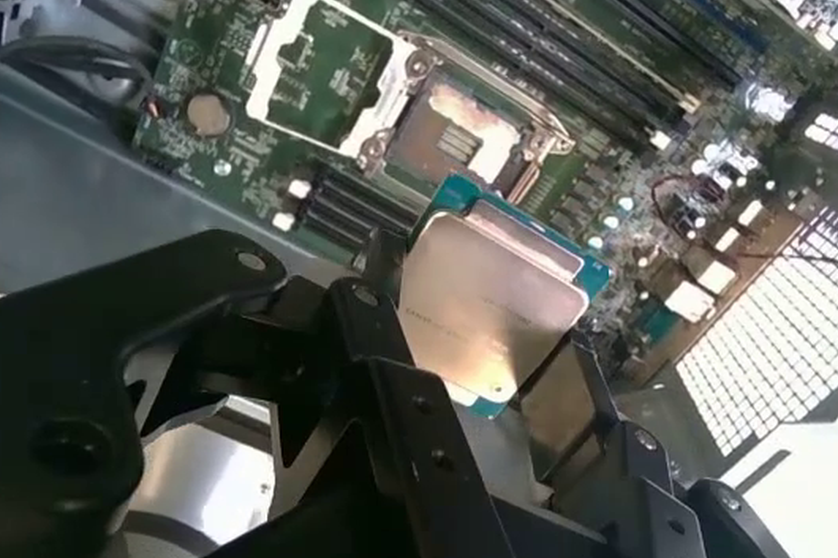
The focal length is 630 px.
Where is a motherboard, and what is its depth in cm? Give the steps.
Location: (339, 79)
Opposite edges: (135, 139), (778, 139)
Apparent span = 778 - 135 = 643 px
Actual span ~ 33.2 cm
Depth = focal length * actual span / apparent span = 630 * 33.2 / 643 = 32.5 cm
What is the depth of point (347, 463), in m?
0.086
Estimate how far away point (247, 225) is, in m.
0.334
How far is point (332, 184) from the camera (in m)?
0.328
